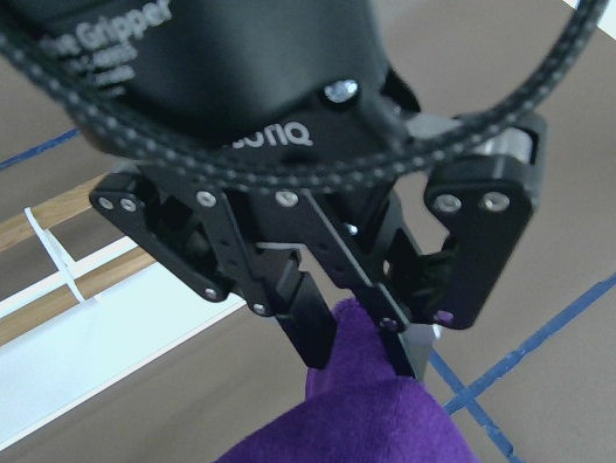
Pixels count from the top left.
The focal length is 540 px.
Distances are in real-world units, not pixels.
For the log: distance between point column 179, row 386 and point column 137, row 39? 365 mm
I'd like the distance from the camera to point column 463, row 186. 106 mm
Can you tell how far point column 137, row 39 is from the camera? 87 mm
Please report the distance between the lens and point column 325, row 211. 125 mm
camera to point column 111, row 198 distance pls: 143 mm
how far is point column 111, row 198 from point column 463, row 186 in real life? 91 mm
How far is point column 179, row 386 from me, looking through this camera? 412 mm
